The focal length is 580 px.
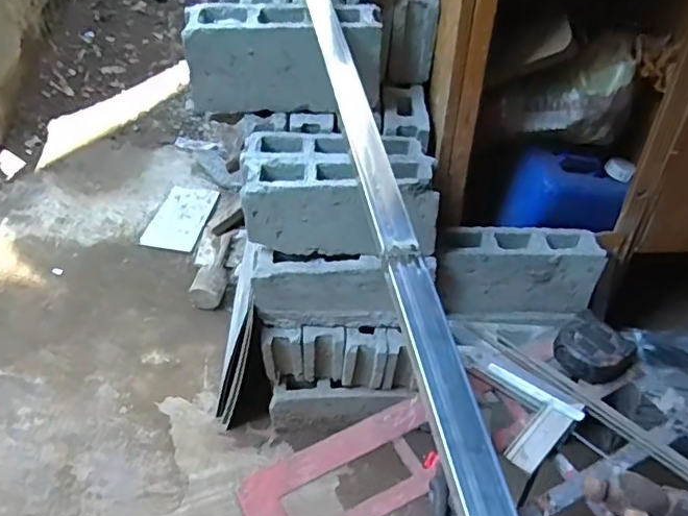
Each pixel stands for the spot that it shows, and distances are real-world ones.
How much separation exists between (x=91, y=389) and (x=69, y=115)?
145.9 centimetres

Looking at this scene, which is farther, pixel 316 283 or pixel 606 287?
pixel 606 287

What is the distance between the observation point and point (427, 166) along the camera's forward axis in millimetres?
1186

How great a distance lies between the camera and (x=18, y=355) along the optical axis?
1752mm

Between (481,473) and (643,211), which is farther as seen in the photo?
(643,211)

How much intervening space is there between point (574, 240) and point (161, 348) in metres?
1.246

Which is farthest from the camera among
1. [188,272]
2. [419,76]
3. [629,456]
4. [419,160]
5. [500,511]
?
[188,272]

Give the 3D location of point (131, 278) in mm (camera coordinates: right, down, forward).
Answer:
(-732, 73, 2002)

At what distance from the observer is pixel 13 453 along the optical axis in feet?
5.019

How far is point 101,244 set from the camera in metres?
2.137

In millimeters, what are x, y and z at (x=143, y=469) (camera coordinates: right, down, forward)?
(-534, 563, 1520)

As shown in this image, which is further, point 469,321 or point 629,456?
point 469,321

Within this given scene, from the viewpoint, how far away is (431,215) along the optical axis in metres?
1.183

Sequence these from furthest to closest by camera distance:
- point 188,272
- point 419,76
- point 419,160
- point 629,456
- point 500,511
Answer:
point 188,272 → point 419,76 → point 419,160 → point 629,456 → point 500,511

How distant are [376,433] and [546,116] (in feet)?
3.040

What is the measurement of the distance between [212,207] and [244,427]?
95.4 centimetres

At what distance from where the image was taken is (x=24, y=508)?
1419 millimetres

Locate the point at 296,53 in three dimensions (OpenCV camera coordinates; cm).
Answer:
(-9.6, -41.0, 119.9)

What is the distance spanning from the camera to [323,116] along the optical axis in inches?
50.56

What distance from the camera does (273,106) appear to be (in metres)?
1.296

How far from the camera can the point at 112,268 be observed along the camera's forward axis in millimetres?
2035

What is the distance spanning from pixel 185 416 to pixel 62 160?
1.445 meters

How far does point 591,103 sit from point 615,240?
331 mm
